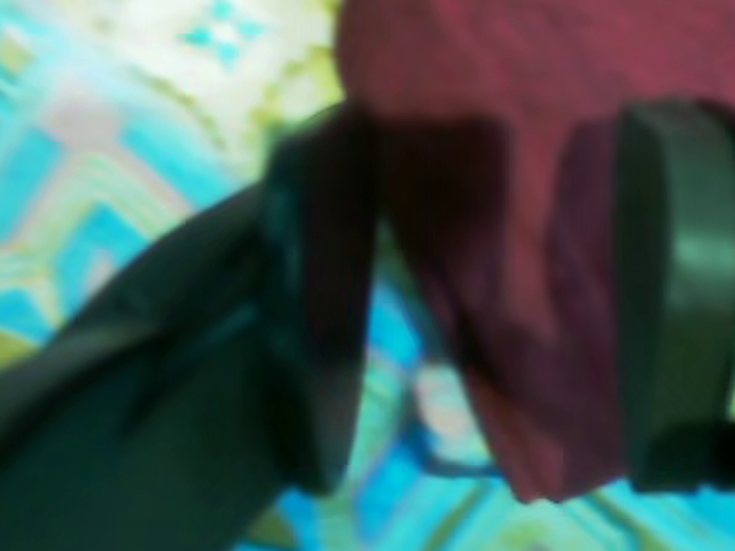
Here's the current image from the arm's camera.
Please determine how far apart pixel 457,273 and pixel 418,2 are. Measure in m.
0.043m

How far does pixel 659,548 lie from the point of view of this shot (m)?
0.157m

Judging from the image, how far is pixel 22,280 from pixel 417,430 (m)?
0.067m

